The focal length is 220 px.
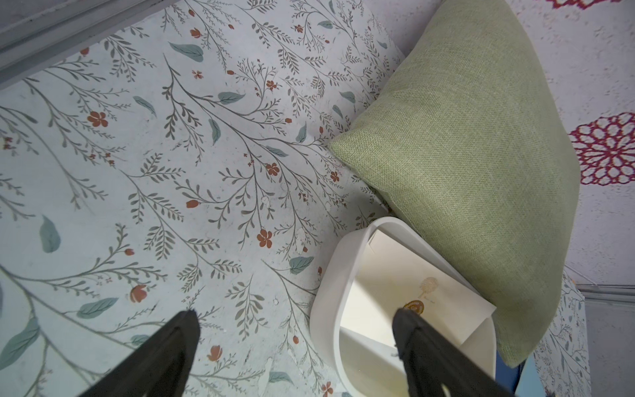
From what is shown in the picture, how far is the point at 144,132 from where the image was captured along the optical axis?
20.6cm

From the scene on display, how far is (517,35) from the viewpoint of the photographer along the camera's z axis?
288 mm

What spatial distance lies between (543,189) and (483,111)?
0.398 ft

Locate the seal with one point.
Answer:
[414,306]

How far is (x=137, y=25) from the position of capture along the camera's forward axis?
0.736 feet

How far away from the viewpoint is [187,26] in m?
0.248

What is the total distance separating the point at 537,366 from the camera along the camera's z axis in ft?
1.392

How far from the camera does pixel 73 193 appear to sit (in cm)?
17.5

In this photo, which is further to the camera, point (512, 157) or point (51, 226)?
point (512, 157)

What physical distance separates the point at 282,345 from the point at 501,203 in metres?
0.273

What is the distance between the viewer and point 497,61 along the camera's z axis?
10.14 inches

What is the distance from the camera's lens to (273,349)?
21.8 centimetres

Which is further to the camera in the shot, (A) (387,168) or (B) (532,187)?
(B) (532,187)

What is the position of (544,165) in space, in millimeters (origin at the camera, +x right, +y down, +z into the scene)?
(286, -34, 261)

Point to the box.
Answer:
(329,291)

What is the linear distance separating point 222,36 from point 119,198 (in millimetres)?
206

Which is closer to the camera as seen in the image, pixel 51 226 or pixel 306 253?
pixel 51 226

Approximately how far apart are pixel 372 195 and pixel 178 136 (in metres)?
0.252

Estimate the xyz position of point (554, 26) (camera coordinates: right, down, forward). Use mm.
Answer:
(399, -252, 351)
